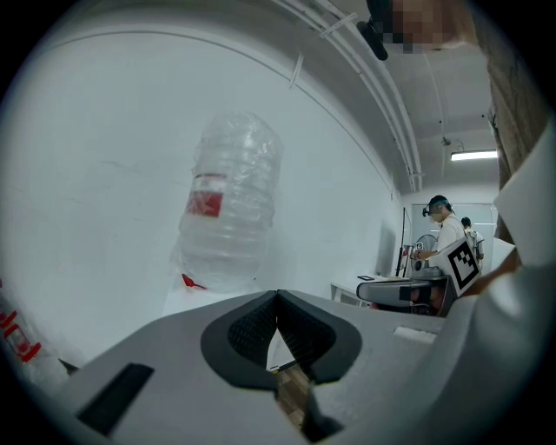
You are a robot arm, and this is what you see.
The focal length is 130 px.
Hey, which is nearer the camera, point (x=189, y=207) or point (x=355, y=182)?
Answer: point (x=189, y=207)
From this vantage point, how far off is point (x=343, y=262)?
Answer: 1040 millimeters
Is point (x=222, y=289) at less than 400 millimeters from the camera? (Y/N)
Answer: Y
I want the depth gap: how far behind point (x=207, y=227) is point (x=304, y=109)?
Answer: 514 millimeters
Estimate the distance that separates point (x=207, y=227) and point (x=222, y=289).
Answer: 180 millimeters
